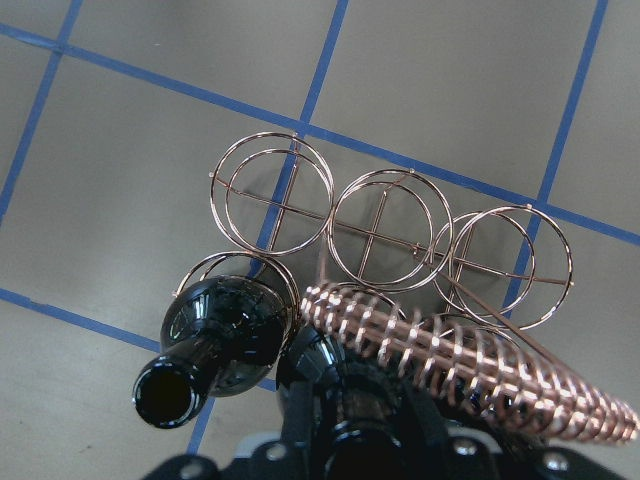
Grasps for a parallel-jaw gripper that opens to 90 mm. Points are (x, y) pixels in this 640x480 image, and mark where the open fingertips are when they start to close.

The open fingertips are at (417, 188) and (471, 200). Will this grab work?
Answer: No

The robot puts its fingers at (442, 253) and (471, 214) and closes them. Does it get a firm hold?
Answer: No

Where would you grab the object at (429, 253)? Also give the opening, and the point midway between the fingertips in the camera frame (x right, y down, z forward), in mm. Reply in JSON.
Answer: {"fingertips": [[432, 233], [480, 234]], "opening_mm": 45, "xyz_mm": [122, -3, 431]}

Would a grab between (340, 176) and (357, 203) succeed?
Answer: Yes

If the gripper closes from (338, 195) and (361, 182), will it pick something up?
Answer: No

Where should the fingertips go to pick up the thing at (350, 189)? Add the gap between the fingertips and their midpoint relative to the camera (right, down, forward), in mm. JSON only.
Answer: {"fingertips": [[352, 169], [365, 200]], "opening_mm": 32, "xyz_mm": [31, -49, 434]}

